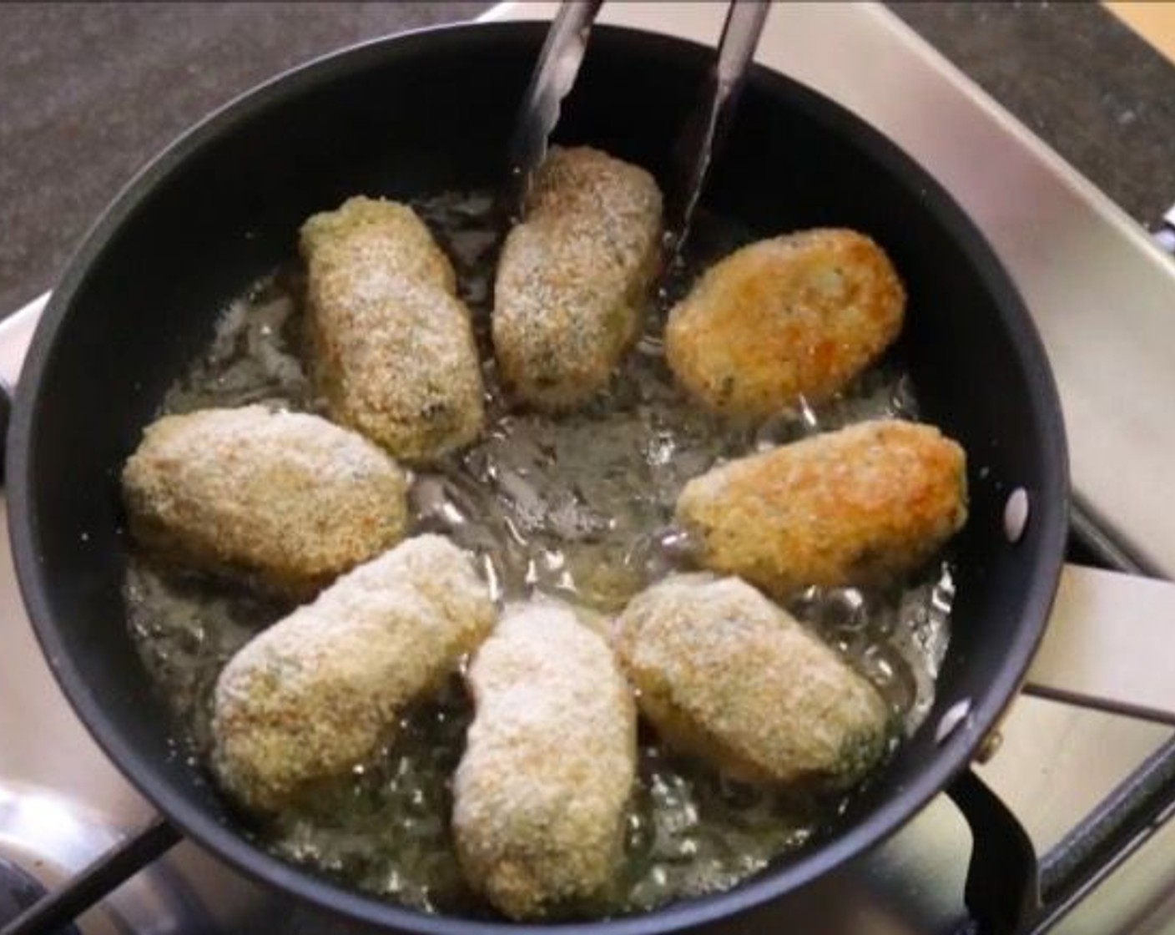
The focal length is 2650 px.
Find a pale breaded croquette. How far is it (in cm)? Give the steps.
Pixel: (544, 765)
Opposite edges: (530, 917), (553, 604)
Span in the image = √((553 − 530)² + (917 − 604)²) = 314 px
Real span ≈ 7.8 cm
Distance = focal length × real span ÷ span in the image = 2650 × 7.8 ÷ 314 = 65.8 cm
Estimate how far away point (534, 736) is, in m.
0.659
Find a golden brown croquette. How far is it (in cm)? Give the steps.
Pixel: (829, 508)
Opposite edges: (688, 532), (966, 482)
Span in the image = √((966 − 688)² + (532 − 482)²) = 282 px
Real span ≈ 7.5 cm
Distance = focal length × real span ÷ span in the image = 2650 × 7.5 ÷ 282 = 70.5 cm
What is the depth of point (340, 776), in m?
0.680
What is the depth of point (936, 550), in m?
0.719
